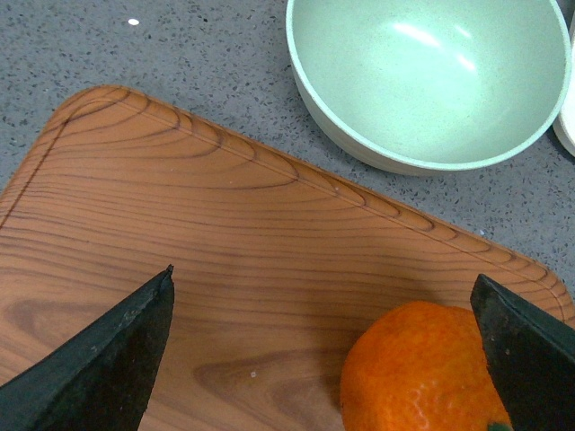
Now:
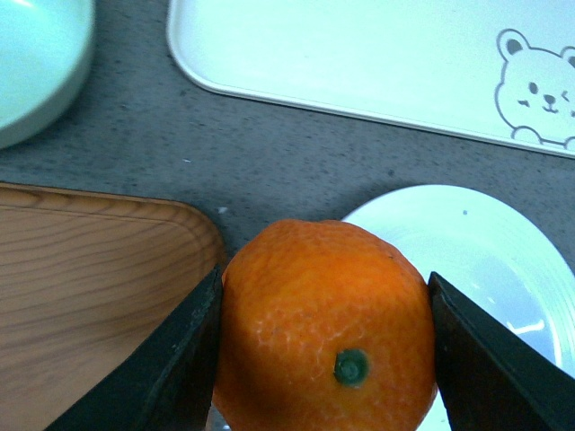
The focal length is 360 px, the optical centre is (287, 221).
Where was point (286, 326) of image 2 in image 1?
moved
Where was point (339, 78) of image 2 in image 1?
out of view
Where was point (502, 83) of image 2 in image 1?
out of view
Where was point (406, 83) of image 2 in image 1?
out of view
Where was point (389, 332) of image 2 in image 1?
moved
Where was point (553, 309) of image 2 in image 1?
out of view
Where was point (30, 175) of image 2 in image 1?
[414, 199]
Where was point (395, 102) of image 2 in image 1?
out of view
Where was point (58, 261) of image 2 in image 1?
[440, 288]
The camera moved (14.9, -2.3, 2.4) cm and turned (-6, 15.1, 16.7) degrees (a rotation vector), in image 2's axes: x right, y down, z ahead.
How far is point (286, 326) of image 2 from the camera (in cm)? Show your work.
Same point in image 1: it moved, so can't triangulate
Depth by eye ≈ 8.1 cm
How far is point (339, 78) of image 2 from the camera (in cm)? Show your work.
Same point in image 1: out of view, so can't triangulate
Depth by eye ≈ 25.6 cm
